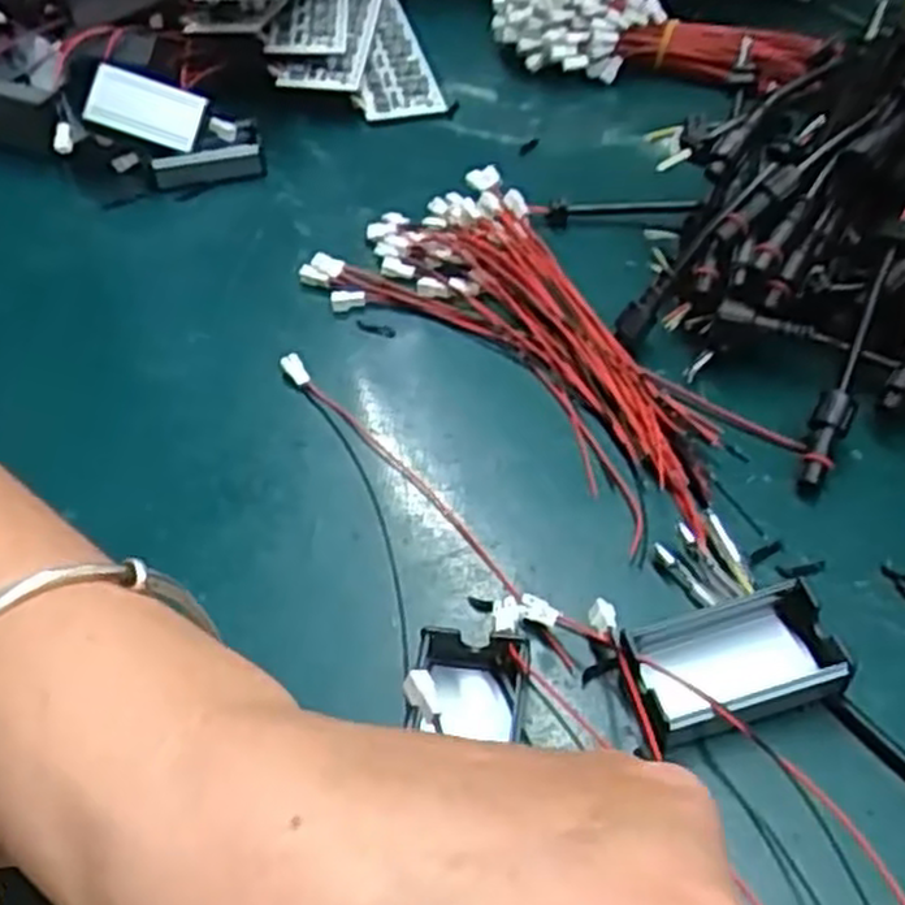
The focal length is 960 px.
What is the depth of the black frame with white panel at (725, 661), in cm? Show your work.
Edge pixels: (647, 711), (842, 647)
Actual span ~ 5.3 cm
Span in the image = sqrt((842 - 647)**2 + (711 - 647)**2) = 205 px
Depth = focal length * actual span / span in the image = 960 * 5.3 / 205 = 24.8 cm
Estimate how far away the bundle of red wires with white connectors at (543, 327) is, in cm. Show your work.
Edge pixels: (367, 227), (706, 502)
Actual span ~ 15.9 cm
Span in the image = sqrt((706 - 367)**2 + (502 - 227)**2) = 437 px
Depth = focal length * actual span / span in the image = 960 * 15.9 / 437 = 34.9 cm
